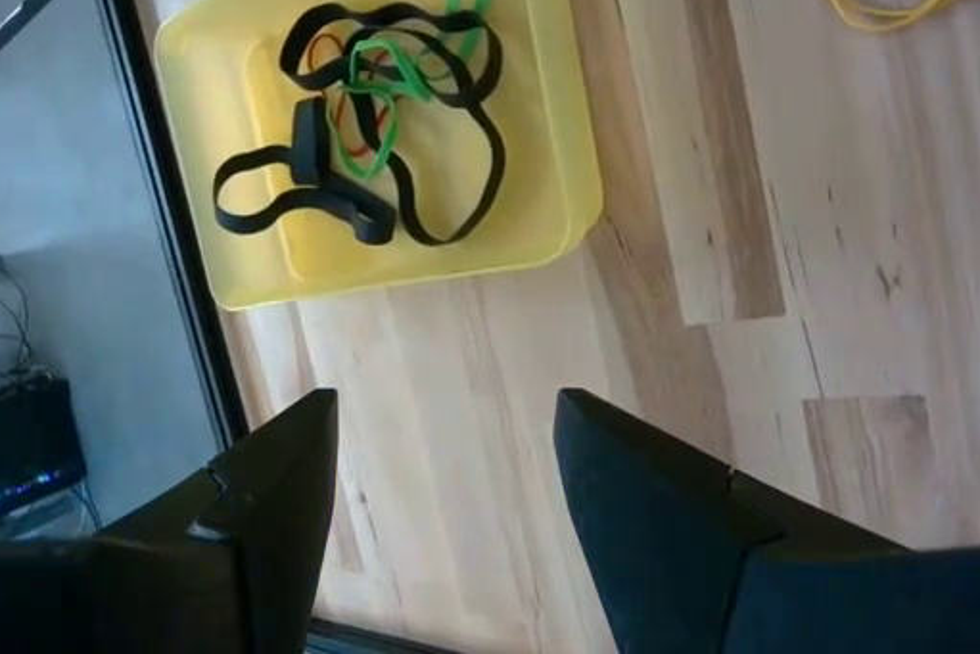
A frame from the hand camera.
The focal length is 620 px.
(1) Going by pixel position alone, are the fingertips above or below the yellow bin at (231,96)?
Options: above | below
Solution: below
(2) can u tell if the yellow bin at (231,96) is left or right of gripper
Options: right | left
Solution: left
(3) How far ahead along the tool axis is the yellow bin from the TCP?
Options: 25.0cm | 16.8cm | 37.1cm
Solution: 37.1cm
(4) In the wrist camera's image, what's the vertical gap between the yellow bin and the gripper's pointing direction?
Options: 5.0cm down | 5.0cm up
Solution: 5.0cm up
